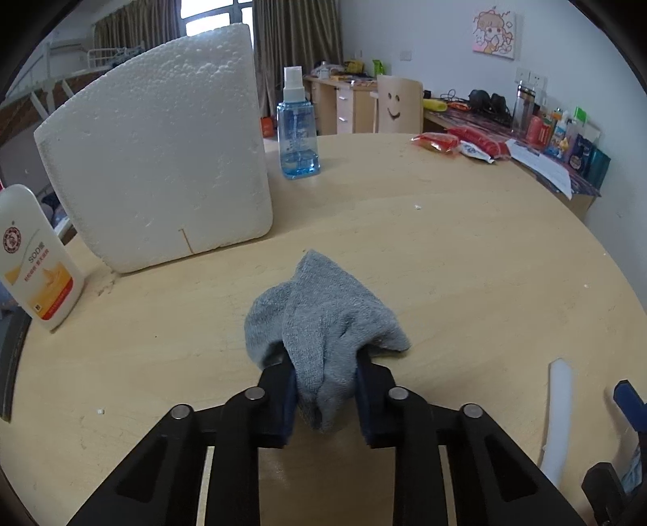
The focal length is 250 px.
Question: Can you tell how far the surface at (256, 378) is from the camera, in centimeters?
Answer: 12.2 cm

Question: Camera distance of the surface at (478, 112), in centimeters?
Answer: 73.4 cm

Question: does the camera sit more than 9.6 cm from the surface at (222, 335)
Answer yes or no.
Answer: yes

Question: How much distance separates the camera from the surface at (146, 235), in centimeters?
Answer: 15.3 cm

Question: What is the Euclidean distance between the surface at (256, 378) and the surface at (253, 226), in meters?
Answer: 0.112 m

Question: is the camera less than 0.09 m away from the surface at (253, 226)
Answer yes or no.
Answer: no

